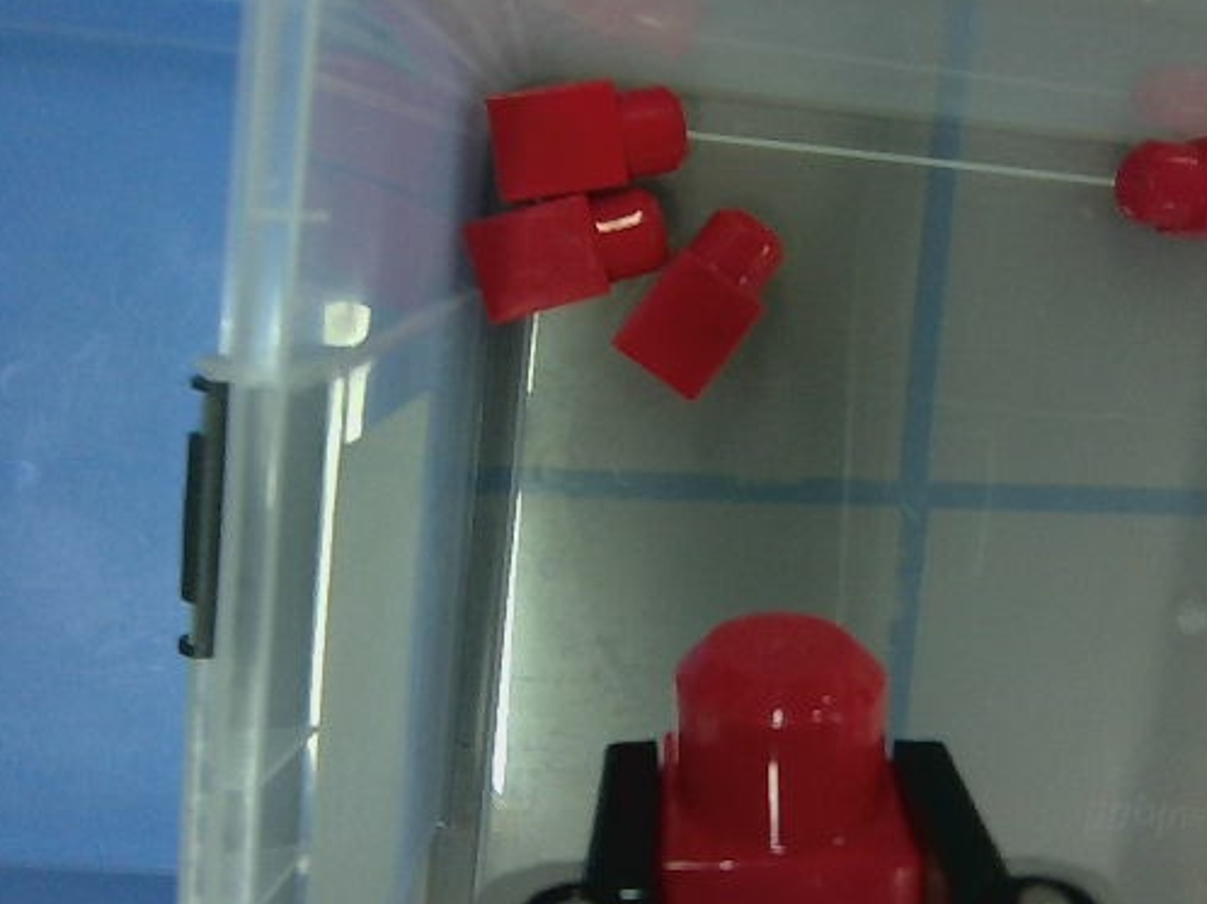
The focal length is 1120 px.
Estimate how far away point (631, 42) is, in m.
0.306
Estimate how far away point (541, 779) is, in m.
0.401
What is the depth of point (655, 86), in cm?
33.9
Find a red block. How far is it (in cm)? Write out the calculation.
Position in the image: (699, 311)
Endpoints: (652, 371), (765, 225)
Size in the image = sqrt((765 - 652)^2 + (371 - 225)^2) = 185 px
Actual size: about 5.6 cm
Depth = focal length * actual size / size in the image = 1120 * 5.6 / 185 = 33.9 cm
